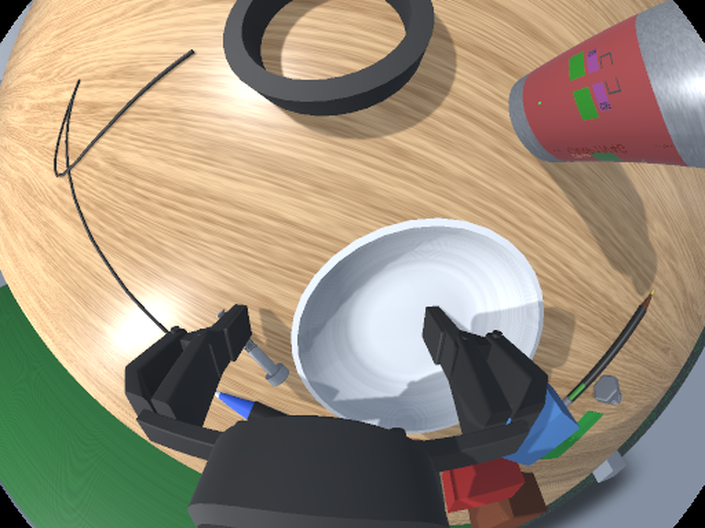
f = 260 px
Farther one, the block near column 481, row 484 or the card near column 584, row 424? The card.
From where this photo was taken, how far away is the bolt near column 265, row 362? 14.3 centimetres.
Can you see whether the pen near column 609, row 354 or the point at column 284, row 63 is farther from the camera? The pen near column 609, row 354.
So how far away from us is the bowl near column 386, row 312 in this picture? 13.4 centimetres.
